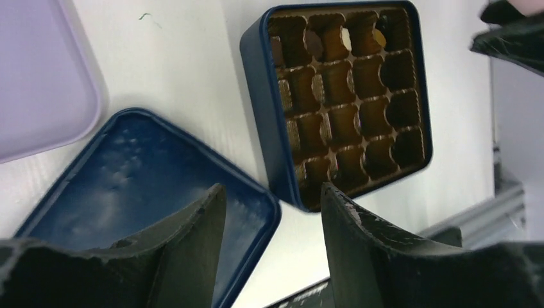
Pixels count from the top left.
Q: Where along the depth axis is the spot at (175,268), counting from the camera? Answer in centimeters.
A: 7.2
Q: Compute the depth of the spot at (16,224) in camera coordinates. Answer in centimeters.
A: 20.6
Q: Of the two, the spot at (274,241) and the spot at (295,86), which is closest to the camera?
A: spot at (295,86)
Q: Could you estimate how far the spot at (252,18) is from the camera? Answer in centimeters.
A: 27.3
